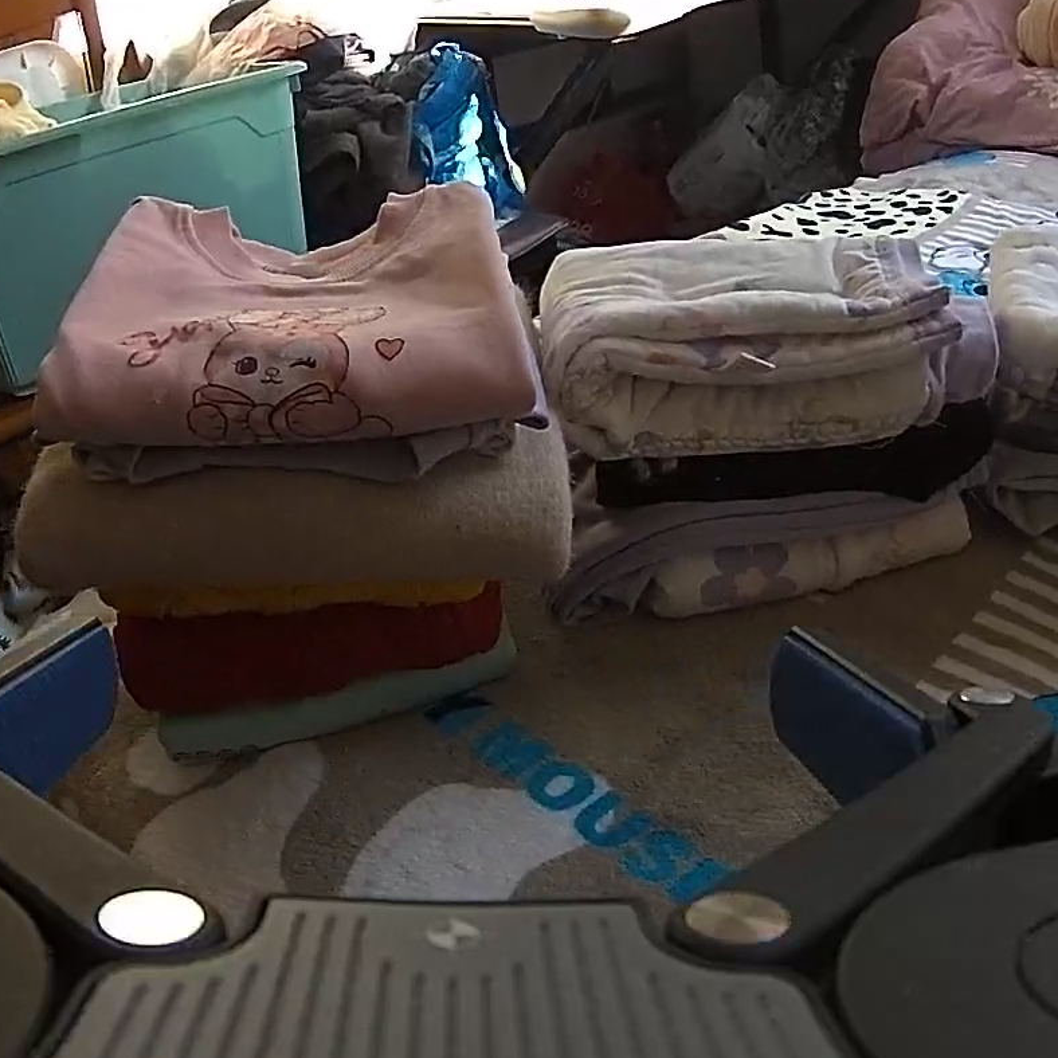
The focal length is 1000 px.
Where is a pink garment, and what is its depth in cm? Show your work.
Pixel: (199, 332)
Opposite edges: (61, 329), (520, 306)
Apparent size = sqrt((520 - 61)**2 + (329 - 306)**2) = 460 px
Real size ~ 18.9 cm
Depth = focal length * real size / apparent size = 1000 * 18.9 / 460 = 41.1 cm
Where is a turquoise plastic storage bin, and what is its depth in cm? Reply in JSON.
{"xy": [20, 216], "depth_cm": 101.5}
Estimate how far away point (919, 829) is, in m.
0.063
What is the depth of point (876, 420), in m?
0.491
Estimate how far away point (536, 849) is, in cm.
41.5
